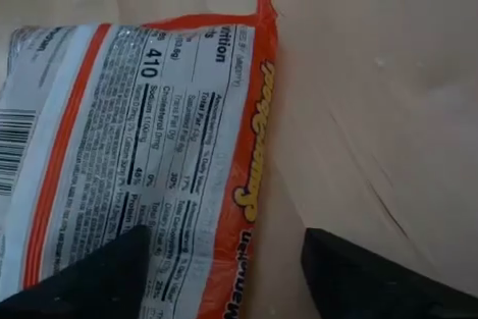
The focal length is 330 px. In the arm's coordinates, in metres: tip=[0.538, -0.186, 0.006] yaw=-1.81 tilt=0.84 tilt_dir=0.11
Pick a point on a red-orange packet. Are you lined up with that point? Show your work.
Red-orange packet: at (127, 153)
Where the gripper would land if lowered straight down: (231, 244)
Error right in the image ≈ -0.026 m
Error up in the image ≈ 0.026 m
Image right, in the arm's axes = (cos(yaw), sin(yaw)) = (cos(-1.81), sin(-1.81)) = (-0.237, -0.972)
Image up, in the arm's axes = (-sin(yaw), cos(yaw)) = (0.972, -0.237)
Move = error right · image right + error up · image up = -0.026 · (-0.237, -0.972) + 0.026 · (0.972, -0.237) = (0.031, 0.019) m
New position = tip + move = (0.538, -0.186) + (0.031, 0.019) = (0.569, -0.167) m
Length of the move = √(0.031² + 0.019²) = 0.036 m
Lined up (within 0.02 m)? 0.036 ≥ 0.02, so no
